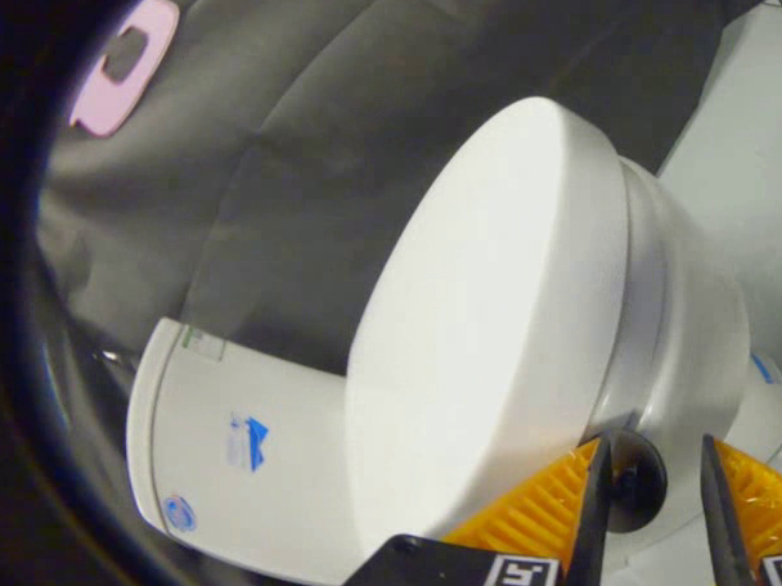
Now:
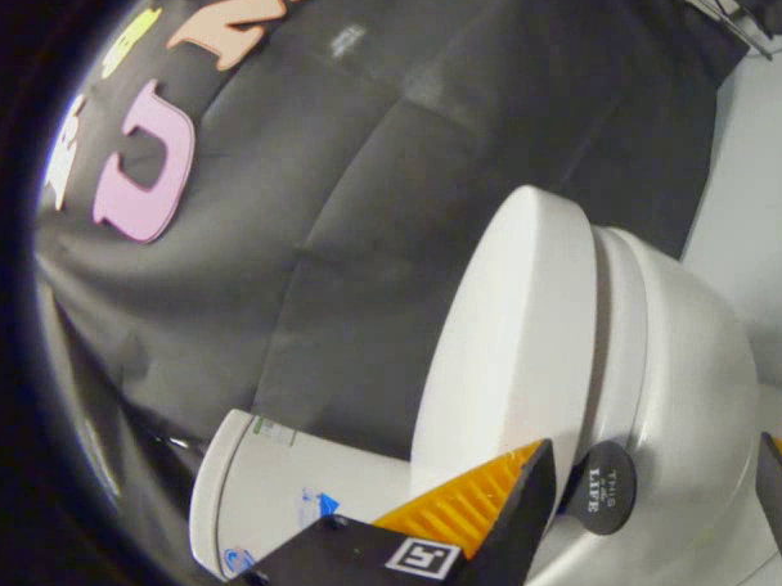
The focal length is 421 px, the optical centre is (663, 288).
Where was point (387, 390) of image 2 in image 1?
[323, 291]
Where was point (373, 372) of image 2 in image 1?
[310, 274]
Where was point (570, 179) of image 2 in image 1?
[556, 85]
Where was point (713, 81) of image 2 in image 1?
[723, 19]
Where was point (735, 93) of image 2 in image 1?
[742, 34]
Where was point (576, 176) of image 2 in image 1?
[563, 83]
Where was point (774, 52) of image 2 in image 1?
out of view
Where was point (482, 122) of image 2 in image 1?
[479, 18]
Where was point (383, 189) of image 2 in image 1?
[356, 76]
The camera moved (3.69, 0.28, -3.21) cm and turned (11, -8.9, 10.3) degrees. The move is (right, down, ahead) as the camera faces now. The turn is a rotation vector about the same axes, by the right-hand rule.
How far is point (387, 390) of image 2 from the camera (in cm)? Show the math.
In image 1: (323, 291)
Lens distortion: too large to triangulate
Depth by eye: about 59.5 cm
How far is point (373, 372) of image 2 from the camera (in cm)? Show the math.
In image 1: (310, 274)
Lens distortion: too large to triangulate
Depth by eye: about 58.0 cm
